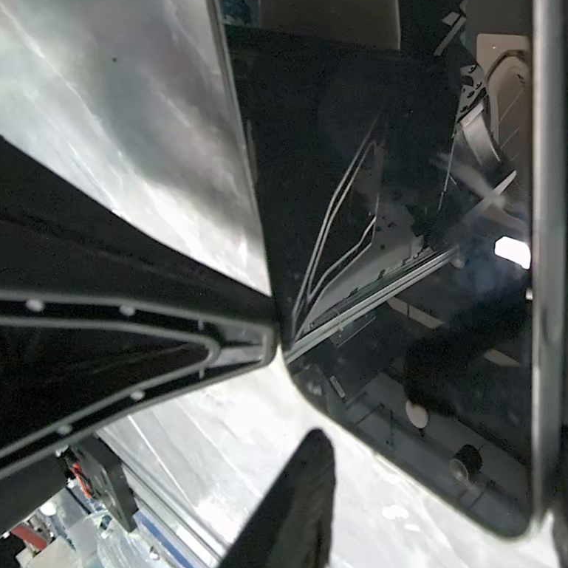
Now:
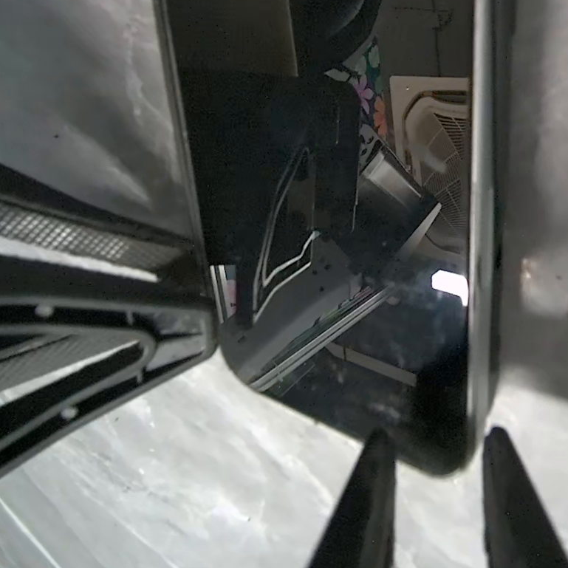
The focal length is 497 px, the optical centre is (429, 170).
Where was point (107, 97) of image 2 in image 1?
[150, 22]
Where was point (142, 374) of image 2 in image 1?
moved
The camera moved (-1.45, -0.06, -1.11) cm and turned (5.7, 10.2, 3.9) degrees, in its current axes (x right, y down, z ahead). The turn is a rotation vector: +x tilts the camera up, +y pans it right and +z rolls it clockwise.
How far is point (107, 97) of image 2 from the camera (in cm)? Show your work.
Match in image 1: (150, 22)
Lens distortion: small, but non-square pixels can throw off triangulation
Depth by eye ≈ 13.2 cm
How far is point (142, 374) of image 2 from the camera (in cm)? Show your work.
Match in image 1: it moved, so can't triangulate
Depth by eye ≈ 12.4 cm
